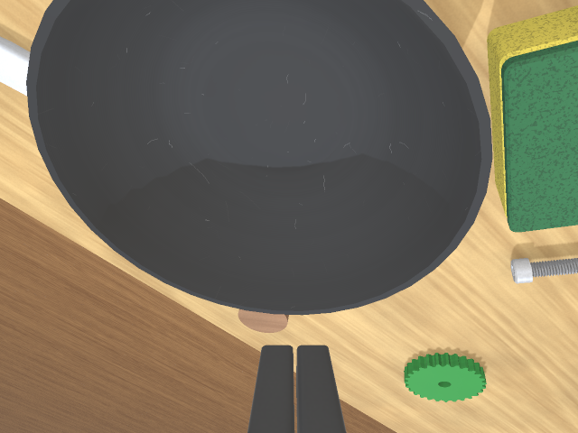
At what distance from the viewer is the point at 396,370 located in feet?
1.037

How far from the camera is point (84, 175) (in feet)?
0.552

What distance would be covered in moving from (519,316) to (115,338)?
2.123m

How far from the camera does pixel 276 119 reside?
0.183 metres

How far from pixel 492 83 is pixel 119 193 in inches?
5.98

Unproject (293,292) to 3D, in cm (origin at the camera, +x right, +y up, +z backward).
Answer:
(0.2, -3.5, -19.9)

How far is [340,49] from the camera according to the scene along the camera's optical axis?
6.19 inches

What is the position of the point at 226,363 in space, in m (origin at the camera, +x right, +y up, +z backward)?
(-0.303, -0.709, -2.075)

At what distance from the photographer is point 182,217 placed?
0.661ft

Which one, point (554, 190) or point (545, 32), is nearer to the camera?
point (545, 32)

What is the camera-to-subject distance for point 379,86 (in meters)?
0.161

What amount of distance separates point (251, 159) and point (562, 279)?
17.5 centimetres

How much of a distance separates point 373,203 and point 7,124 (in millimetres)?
181

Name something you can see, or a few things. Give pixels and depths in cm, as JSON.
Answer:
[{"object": "gear", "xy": [444, 377], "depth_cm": 29.6}, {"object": "bolt", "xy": [551, 267], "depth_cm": 21.2}, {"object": "bowl", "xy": [264, 142], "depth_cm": 19.2}]

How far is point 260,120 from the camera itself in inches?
7.26

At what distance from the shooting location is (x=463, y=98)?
0.122 m
